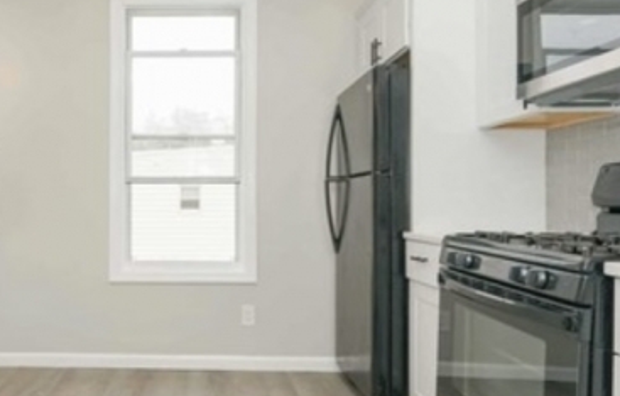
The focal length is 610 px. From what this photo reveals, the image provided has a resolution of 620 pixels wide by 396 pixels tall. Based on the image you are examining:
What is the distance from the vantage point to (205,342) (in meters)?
3.65

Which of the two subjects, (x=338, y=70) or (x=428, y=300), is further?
(x=338, y=70)

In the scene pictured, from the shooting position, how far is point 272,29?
12.1 feet

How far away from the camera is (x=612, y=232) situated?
2327 millimetres

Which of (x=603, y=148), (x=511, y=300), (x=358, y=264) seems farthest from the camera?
(x=358, y=264)

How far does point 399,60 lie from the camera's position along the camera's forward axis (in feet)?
9.68

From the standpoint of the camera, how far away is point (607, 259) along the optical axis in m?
1.59

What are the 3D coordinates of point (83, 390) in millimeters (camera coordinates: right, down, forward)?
(-1210, 1025, 3135)

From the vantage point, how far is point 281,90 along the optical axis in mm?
3695

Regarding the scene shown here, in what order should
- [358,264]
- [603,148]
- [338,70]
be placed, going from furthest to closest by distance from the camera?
[338,70]
[358,264]
[603,148]

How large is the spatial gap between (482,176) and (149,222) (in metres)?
1.92

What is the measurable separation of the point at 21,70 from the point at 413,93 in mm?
2288

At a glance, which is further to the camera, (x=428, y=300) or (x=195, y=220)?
(x=195, y=220)

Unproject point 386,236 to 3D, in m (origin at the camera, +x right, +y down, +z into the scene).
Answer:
(0.32, 0.17, 2.89)

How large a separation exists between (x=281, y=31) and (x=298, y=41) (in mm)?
119

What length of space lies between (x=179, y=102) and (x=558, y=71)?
7.28ft

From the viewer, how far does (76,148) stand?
3.50 metres

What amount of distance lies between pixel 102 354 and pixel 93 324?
19 cm

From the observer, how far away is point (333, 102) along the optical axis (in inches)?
147

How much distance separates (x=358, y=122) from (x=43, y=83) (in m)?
1.91

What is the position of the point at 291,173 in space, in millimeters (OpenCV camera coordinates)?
(-131, -153, 3716)

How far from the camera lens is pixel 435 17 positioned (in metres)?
2.85
